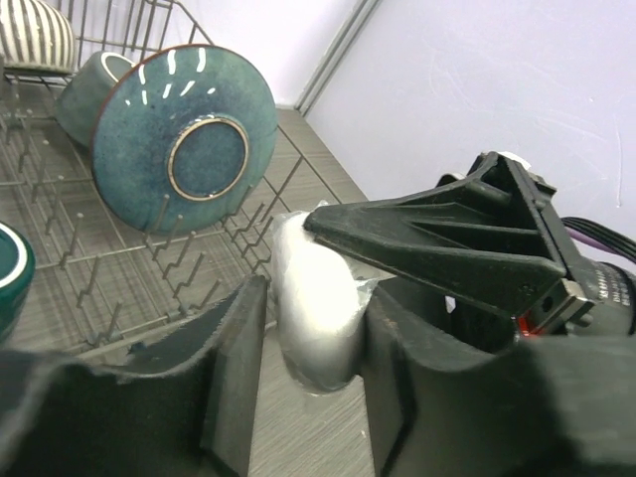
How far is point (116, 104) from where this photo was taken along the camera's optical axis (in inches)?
12.78

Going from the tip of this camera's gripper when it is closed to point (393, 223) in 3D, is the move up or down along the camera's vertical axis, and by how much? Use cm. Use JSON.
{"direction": "up", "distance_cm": 2.4}

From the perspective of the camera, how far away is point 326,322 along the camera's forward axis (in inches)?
4.46

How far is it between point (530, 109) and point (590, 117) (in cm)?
8.8

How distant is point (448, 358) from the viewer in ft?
0.241

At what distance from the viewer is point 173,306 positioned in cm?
42.6

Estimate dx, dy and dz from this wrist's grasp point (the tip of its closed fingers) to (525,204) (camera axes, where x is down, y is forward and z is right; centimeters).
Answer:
(-3.3, 0.5, 8.5)

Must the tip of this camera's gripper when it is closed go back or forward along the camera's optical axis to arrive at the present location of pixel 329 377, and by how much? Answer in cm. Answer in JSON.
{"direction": "back", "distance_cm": 3.4}

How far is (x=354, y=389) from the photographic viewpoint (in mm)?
492

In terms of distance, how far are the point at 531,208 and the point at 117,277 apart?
1.304ft

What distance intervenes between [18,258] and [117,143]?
12.7 cm

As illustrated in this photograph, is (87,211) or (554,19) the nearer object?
(87,211)

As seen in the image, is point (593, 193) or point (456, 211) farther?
point (593, 193)

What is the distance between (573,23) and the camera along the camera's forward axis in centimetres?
58.9

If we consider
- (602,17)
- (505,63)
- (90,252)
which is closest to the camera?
(90,252)

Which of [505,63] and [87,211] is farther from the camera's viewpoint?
[505,63]

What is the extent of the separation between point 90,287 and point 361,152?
2.144 feet

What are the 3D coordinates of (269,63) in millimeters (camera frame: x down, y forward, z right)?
(-360, 788, -100)

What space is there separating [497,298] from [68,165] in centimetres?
50.2

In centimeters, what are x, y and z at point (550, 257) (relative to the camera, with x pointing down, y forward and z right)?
(0.6, 12.6, 7.5)

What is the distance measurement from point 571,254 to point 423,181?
2.171ft

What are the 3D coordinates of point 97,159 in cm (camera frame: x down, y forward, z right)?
(-7.1, 34.0, -19.4)

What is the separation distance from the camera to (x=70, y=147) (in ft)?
1.568

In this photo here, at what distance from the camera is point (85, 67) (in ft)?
1.390

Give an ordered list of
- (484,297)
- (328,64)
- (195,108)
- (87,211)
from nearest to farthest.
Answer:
1. (484,297)
2. (195,108)
3. (87,211)
4. (328,64)

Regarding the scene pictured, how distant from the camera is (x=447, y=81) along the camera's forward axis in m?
0.725

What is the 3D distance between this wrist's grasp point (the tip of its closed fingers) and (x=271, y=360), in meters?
0.331
